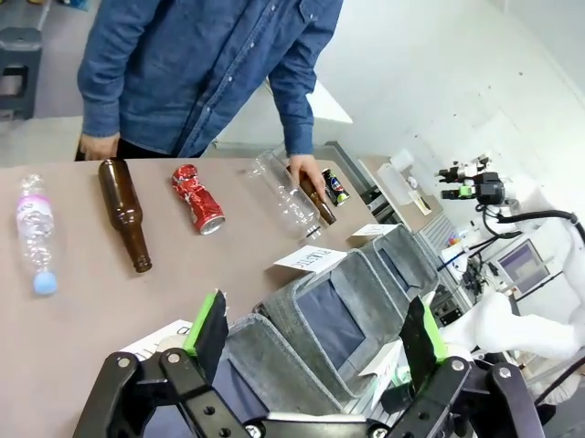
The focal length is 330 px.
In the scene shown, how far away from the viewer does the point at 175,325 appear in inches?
17.01

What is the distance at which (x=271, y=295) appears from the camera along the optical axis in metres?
0.564

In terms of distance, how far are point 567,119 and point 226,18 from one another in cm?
344.1

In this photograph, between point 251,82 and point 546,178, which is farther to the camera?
point 546,178

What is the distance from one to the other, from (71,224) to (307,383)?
1.374ft

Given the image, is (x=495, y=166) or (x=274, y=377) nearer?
(x=274, y=377)

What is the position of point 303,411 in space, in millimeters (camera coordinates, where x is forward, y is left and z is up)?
(450, -17, -285)

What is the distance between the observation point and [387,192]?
2.014 meters

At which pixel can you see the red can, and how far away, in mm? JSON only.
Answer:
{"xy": [197, 199], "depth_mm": 581}

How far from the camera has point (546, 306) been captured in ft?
8.242

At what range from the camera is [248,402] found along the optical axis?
44.6cm

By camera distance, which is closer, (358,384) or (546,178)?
(358,384)

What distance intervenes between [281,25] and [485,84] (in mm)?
3190

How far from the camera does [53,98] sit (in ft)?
4.775

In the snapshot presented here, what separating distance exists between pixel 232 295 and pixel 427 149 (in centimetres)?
334.5

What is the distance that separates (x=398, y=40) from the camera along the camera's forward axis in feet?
8.815

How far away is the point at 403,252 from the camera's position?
3.333ft

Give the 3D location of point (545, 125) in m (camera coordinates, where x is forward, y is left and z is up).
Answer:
(2.512, -2.511, 0.979)
